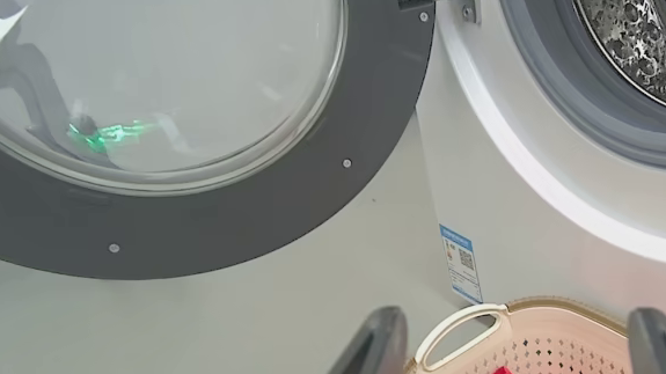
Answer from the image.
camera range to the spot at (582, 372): 52.1 centimeters
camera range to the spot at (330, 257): 103.0 centimeters
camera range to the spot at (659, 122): 43.4 centimeters
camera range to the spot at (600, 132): 46.6 centimeters
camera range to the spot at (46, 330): 103.0 centimeters
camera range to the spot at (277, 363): 80.3 centimeters
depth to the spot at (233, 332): 89.2 centimeters
